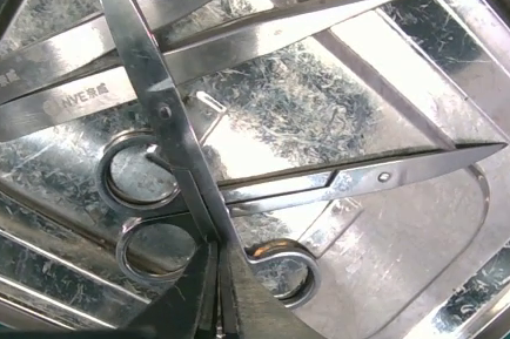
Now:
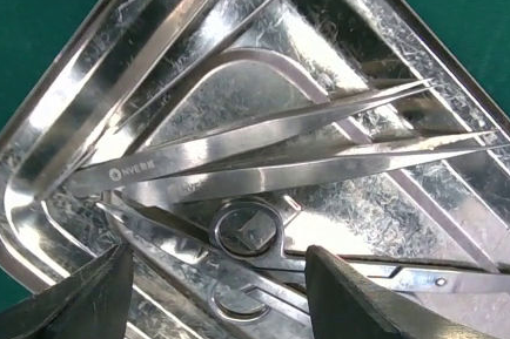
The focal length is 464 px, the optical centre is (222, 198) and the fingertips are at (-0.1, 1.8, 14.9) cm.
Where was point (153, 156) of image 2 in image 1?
[13, 64]
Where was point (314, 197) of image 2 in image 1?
[239, 91]
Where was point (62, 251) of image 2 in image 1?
out of view
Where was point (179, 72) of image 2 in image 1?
out of view
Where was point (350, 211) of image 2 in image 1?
[286, 103]
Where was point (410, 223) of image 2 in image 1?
[359, 107]
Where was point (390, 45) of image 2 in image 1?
out of view
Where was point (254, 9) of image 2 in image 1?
out of view
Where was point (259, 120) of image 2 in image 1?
out of view
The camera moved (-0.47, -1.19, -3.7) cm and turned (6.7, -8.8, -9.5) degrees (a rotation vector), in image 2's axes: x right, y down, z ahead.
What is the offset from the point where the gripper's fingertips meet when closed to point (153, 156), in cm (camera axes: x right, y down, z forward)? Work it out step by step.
In image 1: (13, 64)
Lens distortion: small
With the camera's turn undone = (13, 64) rotated by (-6.7, 8.8, 9.5) degrees = (116, 102)
Parallax in y = 102 - 156 = -54 px
Pixels from centre = 102 - 198 = -96 px
Depth = (focal length · move down - pixels from centre · move ahead) / parallax = (464 · (-1.19) - (-96) · (-3.7)) / (-54) = (-552.16 - 355.2) / (-54) = -907.36 / (-54) = 16.8 cm
Right of the camera = (x - centre x) · depth / focal length = (153 - 222) · 16.8 / 464 = -2.5 cm
Down from the camera = (y - centre y) · depth / focal length = (156 - 198) · 16.8 / 464 = -1.5 cm
From the fingertips = (right, down, depth) - fingertips = (-2.5, -1.5, 16.8) - (-0.1, 1.8, 14.9) = (-2.4, -3.3, 1.9) cm
Would the fingertips close on that exact spot? no
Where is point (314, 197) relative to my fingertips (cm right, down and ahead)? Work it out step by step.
In image 1: (239, 91)
Lens distortion: small
With the camera's turn undone = (239, 91) rotated by (-6.7, 8.8, 9.5) degrees = (323, 155)
Parallax in y = 155 - 197 = -42 px
Pixels from centre = 155 - 198 = -43 px
Depth = (focal length · move down - pixels from centre · move ahead) / parallax = (464 · (-1.19) - (-43) · (-3.7)) / (-42) = (-552.16 - 159.1) / (-42) = -711.26 / (-42) = 16.9 cm
Right of the camera = (x - centre x) · depth / focal length = (314 - 222) · 16.9 / 464 = 3.4 cm
Down from the camera = (y - centre y) · depth / focal length = (197 - 198) · 16.9 / 464 = 0.0 cm
From the fingertips = (right, down, depth) - fingertips = (3.4, 0.0, 16.9) - (-0.1, 1.8, 14.9) = (3.5, -1.8, 2.0) cm
Would the fingertips close on that exact spot? no
